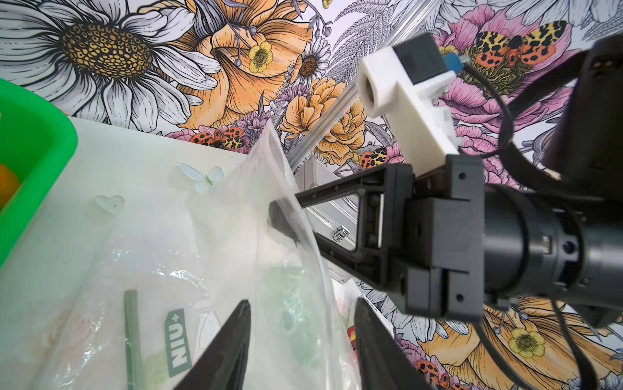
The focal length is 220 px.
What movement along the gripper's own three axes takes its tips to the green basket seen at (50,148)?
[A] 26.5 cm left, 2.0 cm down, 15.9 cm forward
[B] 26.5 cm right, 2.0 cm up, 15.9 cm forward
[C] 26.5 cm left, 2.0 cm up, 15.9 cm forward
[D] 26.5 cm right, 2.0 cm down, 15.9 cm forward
[C]
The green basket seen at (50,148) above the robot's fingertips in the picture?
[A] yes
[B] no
[A]
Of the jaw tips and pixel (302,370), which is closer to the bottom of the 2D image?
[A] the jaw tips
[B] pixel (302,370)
[B]
